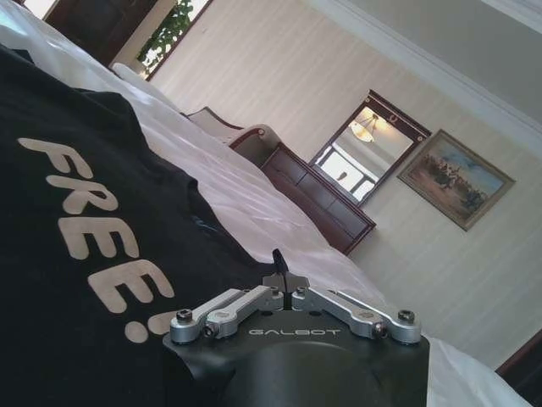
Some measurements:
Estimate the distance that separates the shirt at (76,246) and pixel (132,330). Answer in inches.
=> 2.5in
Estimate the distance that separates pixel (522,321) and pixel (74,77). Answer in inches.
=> 142.9in
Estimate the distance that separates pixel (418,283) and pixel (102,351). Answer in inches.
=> 132.8in
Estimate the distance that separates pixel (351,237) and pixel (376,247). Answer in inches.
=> 21.5in
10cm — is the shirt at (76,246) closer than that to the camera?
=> no
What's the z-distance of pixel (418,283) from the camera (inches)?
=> 122.5in
